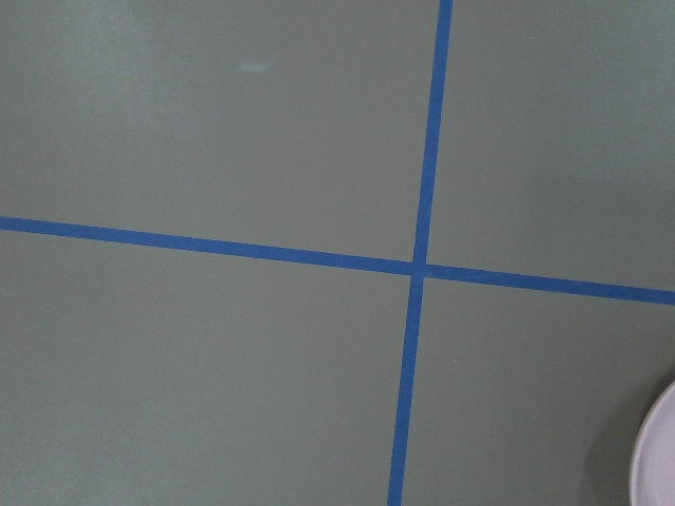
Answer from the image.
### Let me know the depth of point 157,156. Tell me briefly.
382 millimetres or so.

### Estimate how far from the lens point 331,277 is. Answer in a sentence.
Its depth is about 371 millimetres.

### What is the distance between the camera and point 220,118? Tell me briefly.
Roughly 382 millimetres.

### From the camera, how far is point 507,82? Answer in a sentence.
I'd say 373 millimetres.

